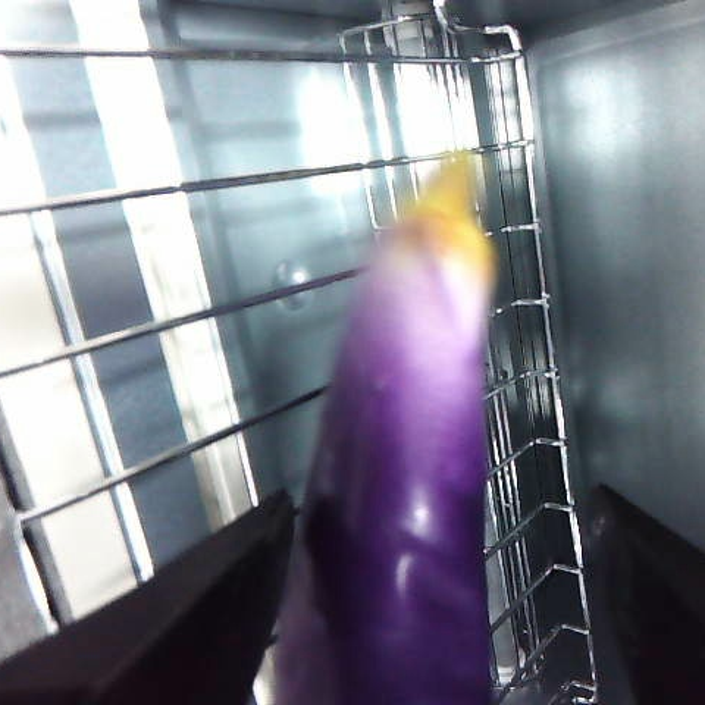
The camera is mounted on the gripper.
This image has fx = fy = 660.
Question: Suppose the image is a map with north at the top. Is the eggplant seen at column 401, row 500 north of the oven seen at column 677, row 266?
Answer: No

Question: Adding atmospheric haze in post, where far objects fade toward gray, which of the eggplant seen at column 401, row 500 or the oven seen at column 677, row 266 would keep more of its original color?
Answer: The eggplant

Question: In photo terms, if a rope tied to the oven seen at column 677, row 266 is pulled leftwards, does the oven seen at column 677, row 266 move away from the centre or toward the centre?
Answer: Toward the centre

Question: If the arm slides the eggplant seen at column 401, row 500 to the left in the image, does that move it toward or away from the oven seen at column 677, row 266?
Answer: Away from

Question: If this image loads line by line from the bottom up, which of the eggplant seen at column 401, row 500 or the oven seen at column 677, row 266 appears on screen first?
Answer: The eggplant

